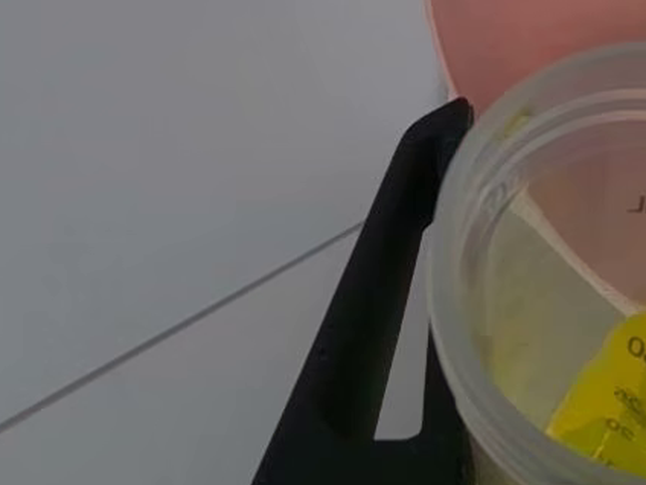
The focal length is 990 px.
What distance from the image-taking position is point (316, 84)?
363 millimetres

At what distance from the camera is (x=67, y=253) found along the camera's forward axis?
338 millimetres

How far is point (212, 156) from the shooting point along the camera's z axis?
35.3cm

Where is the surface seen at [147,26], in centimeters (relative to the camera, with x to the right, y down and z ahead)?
(-5.1, -6.4, 30.4)

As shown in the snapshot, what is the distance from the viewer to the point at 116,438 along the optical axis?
1.338 feet

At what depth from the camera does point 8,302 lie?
0.34 m

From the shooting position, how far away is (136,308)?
14.68 inches

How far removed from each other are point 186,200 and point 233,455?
6.23 inches

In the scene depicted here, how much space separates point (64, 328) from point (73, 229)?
0.04 metres

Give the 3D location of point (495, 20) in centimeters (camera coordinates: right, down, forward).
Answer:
(5.0, -6.4, 27.6)

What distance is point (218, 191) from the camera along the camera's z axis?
36.5cm

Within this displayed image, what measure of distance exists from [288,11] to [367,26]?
39mm

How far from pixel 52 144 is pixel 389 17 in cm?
13.0

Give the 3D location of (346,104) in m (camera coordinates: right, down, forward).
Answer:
(0.010, -0.053, 0.380)

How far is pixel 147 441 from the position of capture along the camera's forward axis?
421 mm

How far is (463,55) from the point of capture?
0.904 ft
